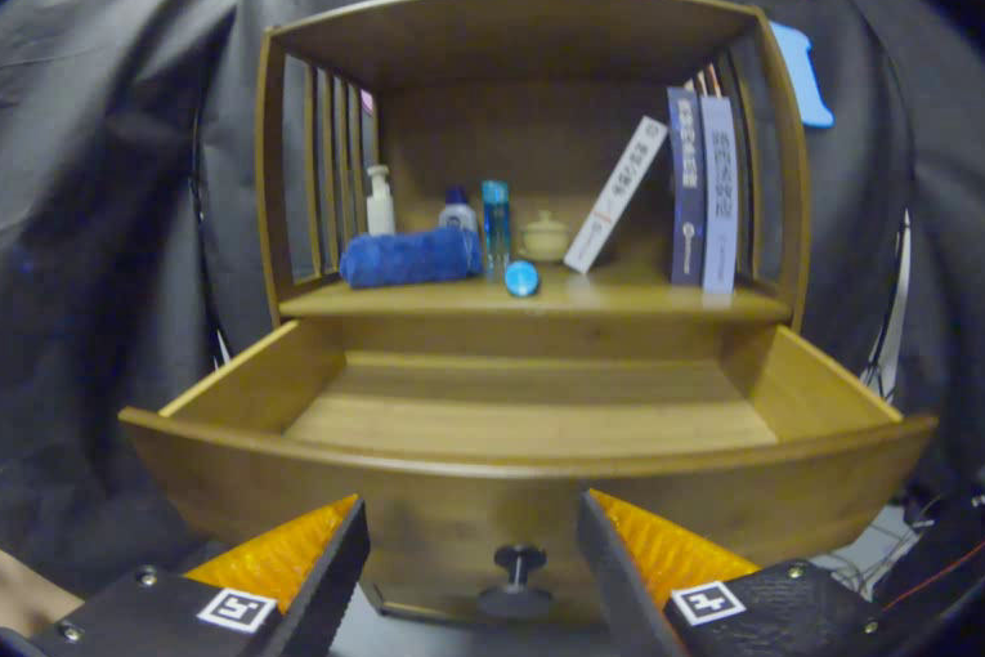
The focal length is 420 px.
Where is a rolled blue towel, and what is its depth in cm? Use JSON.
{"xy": [407, 257], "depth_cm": 47.0}
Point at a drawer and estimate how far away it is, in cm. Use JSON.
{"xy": [531, 466], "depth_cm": 17.0}
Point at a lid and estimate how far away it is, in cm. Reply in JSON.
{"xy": [545, 236], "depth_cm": 57.2}
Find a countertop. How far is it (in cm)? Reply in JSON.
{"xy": [621, 299], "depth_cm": 38.8}
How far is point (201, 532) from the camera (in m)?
0.246
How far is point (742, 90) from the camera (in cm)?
33.7
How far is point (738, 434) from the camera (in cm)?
34.8
